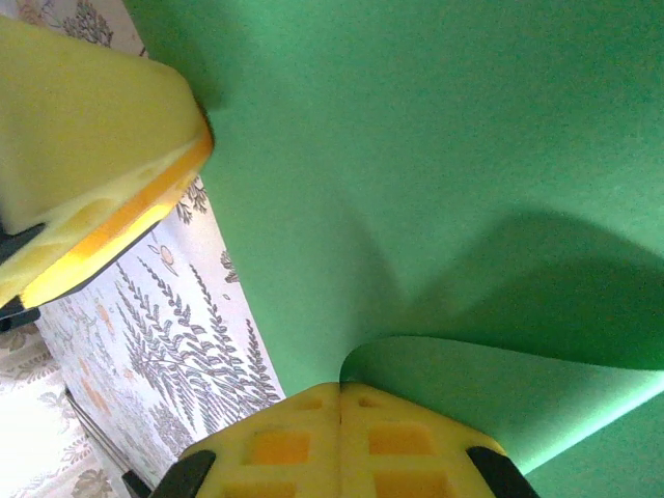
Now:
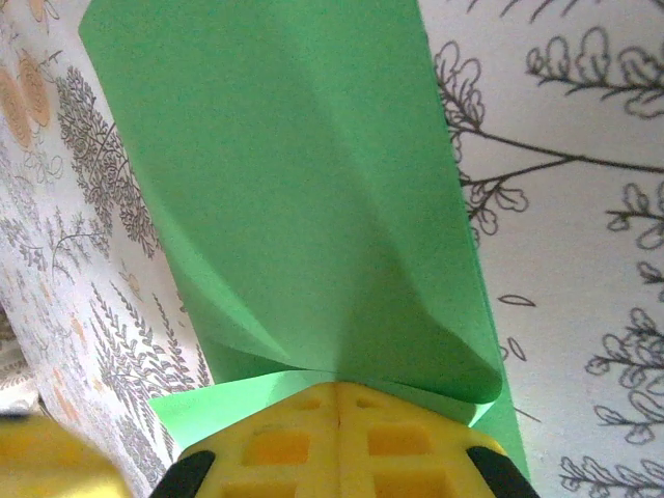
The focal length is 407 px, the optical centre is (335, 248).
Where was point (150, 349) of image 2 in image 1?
[188, 329]
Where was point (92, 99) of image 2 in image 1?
[108, 33]
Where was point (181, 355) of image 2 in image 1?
[226, 333]
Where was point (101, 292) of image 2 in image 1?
[127, 270]
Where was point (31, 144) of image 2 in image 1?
hidden
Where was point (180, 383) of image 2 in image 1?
[224, 365]
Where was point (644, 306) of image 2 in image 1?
out of view
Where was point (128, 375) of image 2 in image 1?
[162, 360]
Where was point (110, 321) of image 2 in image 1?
[139, 302]
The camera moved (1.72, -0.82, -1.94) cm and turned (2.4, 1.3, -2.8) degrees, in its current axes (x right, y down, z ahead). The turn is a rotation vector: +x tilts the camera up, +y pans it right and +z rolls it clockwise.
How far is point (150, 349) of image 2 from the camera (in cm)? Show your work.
Same point in image 1: (188, 329)
Lens distortion: small
With the camera's turn undone = (188, 329) rotated by (-2.4, -1.3, 2.8) degrees = (172, 340)
Disparity in x = 172 - 150 = 22 px
Pixels from centre = 172 - 335 = -163 px
Depth = (focal length * move right - pixels from centre * move ahead) / disparity = (407 * 1.72 - (-163) * (-1.94)) / 22 = (700.04 - 316.22) / 22 = 383.82 / 22 = 17.4 cm
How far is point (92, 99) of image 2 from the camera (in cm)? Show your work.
Same point in image 1: (108, 33)
Lens distortion: small
With the camera's turn undone = (108, 33) rotated by (-2.4, -1.3, 2.8) degrees = (111, 41)
Disparity in y = 41 - 99 = -58 px
Pixels from centre = 41 - 248 = -207 px
Depth = (focal length * move down - pixels from centre * move ahead) / disparity = (407 * (-0.82) - (-207) * (-1.94)) / (-58) = (-333.74 - 401.58) / (-58) = -735.32 / (-58) = 12.7 cm
